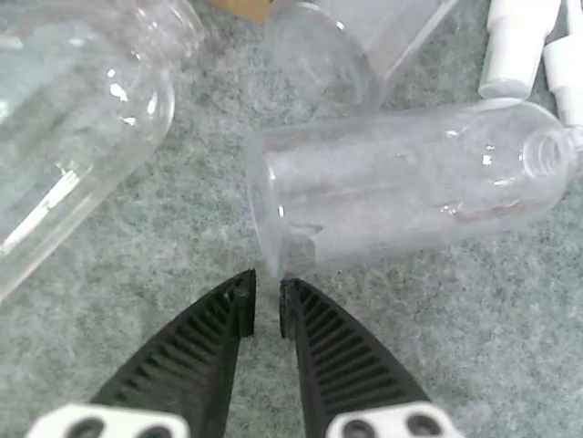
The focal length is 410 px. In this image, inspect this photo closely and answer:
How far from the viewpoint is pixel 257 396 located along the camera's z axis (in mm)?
134

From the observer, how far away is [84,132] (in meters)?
0.125

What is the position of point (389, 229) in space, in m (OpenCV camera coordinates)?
(0.031, 0.003, 0.141)

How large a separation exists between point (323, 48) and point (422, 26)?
0.124 feet

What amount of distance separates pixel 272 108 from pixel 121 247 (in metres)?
0.067

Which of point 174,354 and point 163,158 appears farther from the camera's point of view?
point 163,158

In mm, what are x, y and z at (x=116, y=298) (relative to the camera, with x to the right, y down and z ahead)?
(-57, 24, 128)

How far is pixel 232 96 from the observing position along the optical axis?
0.451 ft

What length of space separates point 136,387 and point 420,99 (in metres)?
0.127

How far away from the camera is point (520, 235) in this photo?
0.156 metres

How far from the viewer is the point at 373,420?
7.3 centimetres

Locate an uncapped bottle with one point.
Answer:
(410,192)

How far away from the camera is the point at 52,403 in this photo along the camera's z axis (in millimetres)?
123

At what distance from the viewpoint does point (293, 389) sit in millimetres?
136

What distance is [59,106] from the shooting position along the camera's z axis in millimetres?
124

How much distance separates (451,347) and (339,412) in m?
0.083
